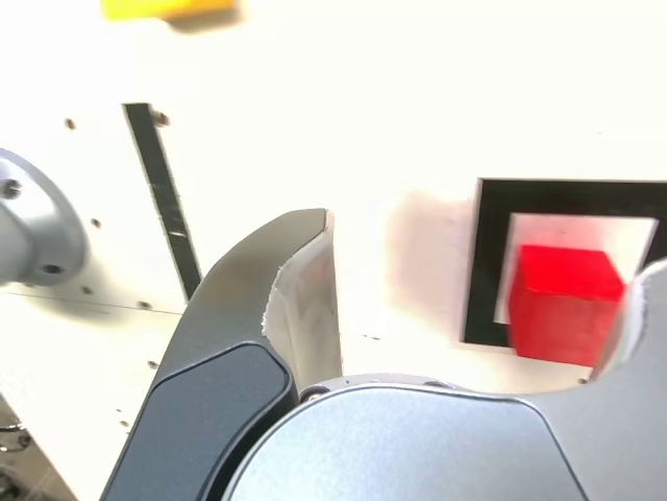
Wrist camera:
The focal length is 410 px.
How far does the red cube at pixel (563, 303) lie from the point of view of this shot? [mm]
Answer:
173 mm
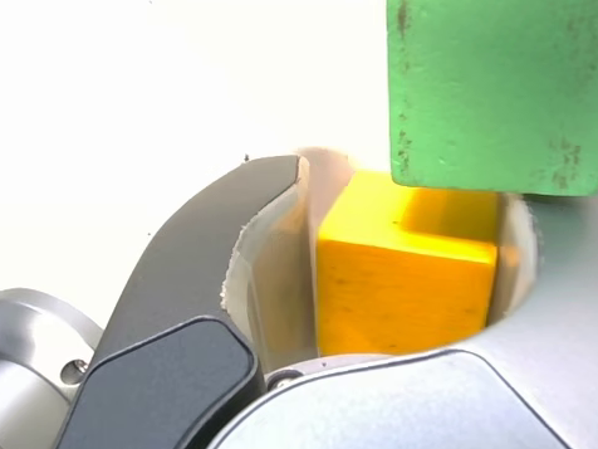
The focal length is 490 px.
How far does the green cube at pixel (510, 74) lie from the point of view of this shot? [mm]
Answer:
83 mm
